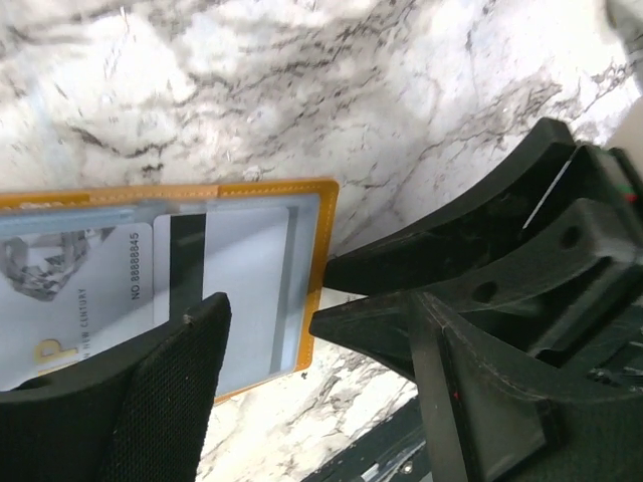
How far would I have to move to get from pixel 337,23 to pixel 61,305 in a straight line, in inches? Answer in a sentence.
The distance separating pixel 337,23 and pixel 61,305 is roughly 5.6 inches.
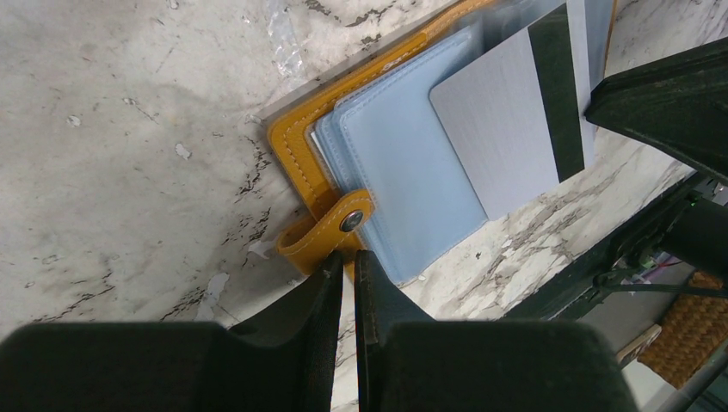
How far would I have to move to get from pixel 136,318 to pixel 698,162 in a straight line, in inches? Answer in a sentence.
The distance separating pixel 136,318 and pixel 698,162 is roughly 8.2 inches.
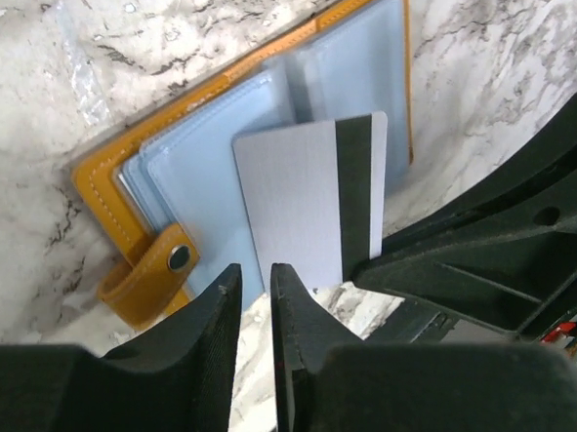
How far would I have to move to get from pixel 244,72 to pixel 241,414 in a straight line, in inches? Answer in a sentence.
The distance separating pixel 244,72 and pixel 241,414 is roughly 7.4 inches.
